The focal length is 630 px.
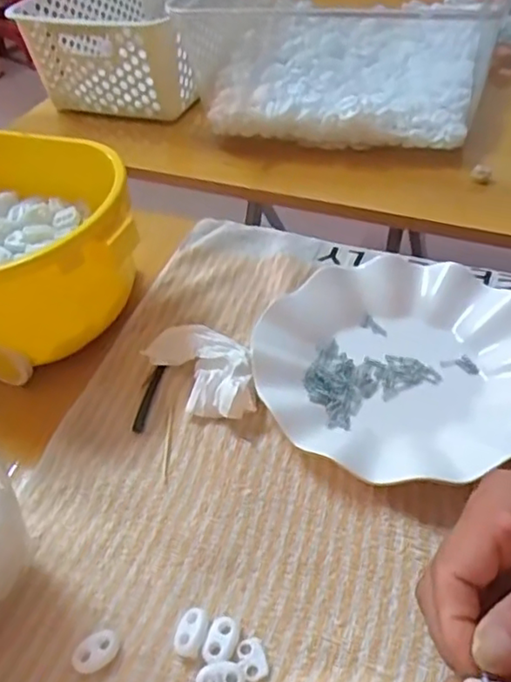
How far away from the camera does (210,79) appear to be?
0.635 m

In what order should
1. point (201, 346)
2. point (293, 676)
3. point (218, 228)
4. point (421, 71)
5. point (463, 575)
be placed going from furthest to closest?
point (421, 71), point (218, 228), point (201, 346), point (293, 676), point (463, 575)

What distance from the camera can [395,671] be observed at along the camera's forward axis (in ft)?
0.957

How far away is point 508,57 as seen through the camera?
75.1 cm

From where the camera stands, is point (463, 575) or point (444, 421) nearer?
point (463, 575)

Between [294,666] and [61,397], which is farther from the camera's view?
[61,397]

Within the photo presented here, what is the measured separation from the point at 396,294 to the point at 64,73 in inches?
19.07

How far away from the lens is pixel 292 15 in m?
0.707

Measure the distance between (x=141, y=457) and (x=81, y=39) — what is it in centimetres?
47.7

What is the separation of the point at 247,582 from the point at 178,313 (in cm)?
21.0

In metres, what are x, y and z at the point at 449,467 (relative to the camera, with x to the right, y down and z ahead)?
(0.105, 0.068, 0.342)

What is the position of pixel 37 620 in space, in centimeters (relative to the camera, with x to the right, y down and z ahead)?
(-10.9, 14.0, 31.9)

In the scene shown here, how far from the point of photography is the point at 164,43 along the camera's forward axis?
64.8 centimetres

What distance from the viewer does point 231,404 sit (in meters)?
0.383

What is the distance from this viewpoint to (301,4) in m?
0.715

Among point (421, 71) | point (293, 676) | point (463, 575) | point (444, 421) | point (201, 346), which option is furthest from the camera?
point (421, 71)

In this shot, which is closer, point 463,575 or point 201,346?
point 463,575

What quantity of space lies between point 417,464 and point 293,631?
0.109m

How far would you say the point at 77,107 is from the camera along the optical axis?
28.76 inches

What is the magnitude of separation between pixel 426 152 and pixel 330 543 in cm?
40.0

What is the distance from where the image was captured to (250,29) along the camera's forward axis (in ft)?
2.249

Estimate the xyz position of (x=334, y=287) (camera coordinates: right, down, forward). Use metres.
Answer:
(0.056, -0.038, 0.448)

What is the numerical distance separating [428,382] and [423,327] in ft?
0.155
